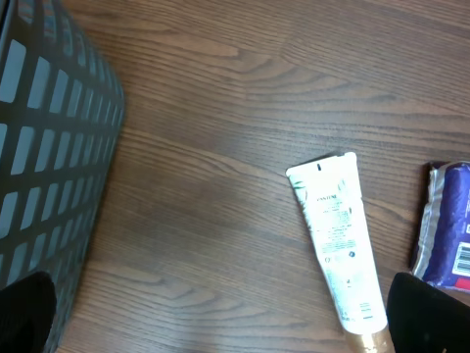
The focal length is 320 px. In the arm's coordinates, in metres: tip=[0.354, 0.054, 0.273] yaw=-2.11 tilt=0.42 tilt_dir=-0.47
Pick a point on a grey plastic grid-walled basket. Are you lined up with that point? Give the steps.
Grey plastic grid-walled basket: pixel (30, 173)
Spot straight below the gripper: (221, 196)
Offset right in the picture ≈ -0.107 m
Offset up in the picture ≈ 0.031 m
Picture right, in the arm's axes = (cos(yaw), sin(yaw)) = (cos(-2.11), sin(-2.11)) = (-0.513, -0.858)
Picture up, in the arm's axes = (-sin(yaw), cos(yaw)) = (0.858, -0.513)
Move = offset right · picture right + offset up · picture up = -0.107 · (-0.513, -0.858) + 0.031 · (0.858, -0.513) = (0.081, 0.076) m
Goal = tip + move = (0.354, 0.054) + (0.081, 0.076) = (0.435, 0.130) m
Length of the move = √(0.081² + 0.076²) = 0.111 m
Lined up (within 0.02 m)? 0.111 ≥ 0.02, so no
